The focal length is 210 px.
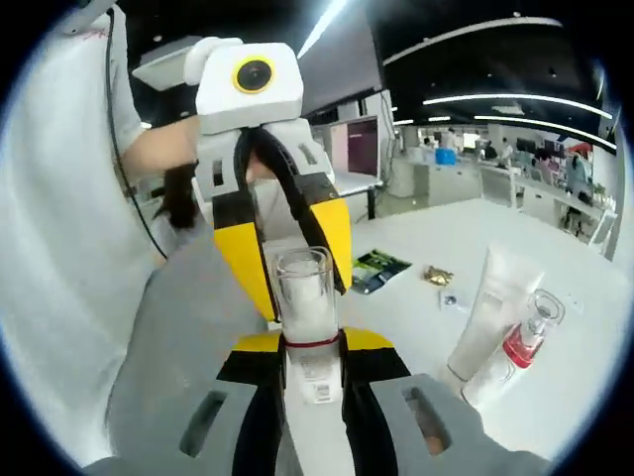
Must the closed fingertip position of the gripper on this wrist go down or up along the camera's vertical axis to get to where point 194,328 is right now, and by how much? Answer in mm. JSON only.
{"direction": "down", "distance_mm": 66}

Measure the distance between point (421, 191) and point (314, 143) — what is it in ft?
12.070

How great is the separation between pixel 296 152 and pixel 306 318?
10.1 centimetres

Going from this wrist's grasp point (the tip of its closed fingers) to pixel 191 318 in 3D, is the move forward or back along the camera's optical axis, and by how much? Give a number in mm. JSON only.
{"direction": "forward", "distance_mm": 109}

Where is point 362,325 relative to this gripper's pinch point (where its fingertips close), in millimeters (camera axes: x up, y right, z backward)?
(-84, 66, -181)

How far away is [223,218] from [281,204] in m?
1.886

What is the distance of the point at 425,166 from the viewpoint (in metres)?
2.901

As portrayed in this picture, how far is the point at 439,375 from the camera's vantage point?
0.193 m

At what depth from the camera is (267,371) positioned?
0.068 metres

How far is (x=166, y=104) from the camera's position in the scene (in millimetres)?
2619

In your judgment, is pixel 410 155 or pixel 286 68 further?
pixel 410 155

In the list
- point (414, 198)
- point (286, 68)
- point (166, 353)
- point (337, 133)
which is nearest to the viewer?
point (286, 68)

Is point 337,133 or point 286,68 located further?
point 337,133

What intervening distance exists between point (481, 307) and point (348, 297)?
26.2cm

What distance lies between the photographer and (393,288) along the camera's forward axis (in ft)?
1.256

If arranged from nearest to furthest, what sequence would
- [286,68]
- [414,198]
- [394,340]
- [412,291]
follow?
[286,68] → [394,340] → [412,291] → [414,198]

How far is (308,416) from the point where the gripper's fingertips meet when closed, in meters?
0.159

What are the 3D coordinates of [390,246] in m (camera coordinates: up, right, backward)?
(-0.021, 0.209, -0.542)

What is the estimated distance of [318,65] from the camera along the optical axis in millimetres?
669

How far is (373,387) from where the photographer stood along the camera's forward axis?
5.5cm

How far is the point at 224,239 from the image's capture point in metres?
0.092

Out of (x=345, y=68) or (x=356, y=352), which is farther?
(x=345, y=68)

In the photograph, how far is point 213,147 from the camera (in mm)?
121

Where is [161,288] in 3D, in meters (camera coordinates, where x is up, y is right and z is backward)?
(-0.066, -0.202, -0.221)

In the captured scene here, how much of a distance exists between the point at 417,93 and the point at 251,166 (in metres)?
5.420

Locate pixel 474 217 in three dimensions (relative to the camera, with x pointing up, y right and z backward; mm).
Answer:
(84, 643, -660)

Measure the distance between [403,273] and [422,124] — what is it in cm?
542.2
